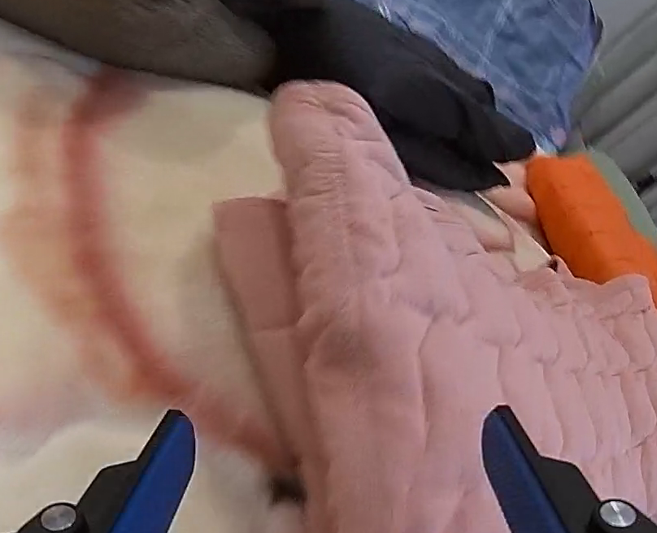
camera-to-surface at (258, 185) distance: 275 millimeters.
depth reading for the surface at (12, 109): 191 millimeters.
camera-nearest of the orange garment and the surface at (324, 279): The surface at (324, 279).
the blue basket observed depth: Blue basket not visible.
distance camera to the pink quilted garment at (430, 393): 163 millimeters.
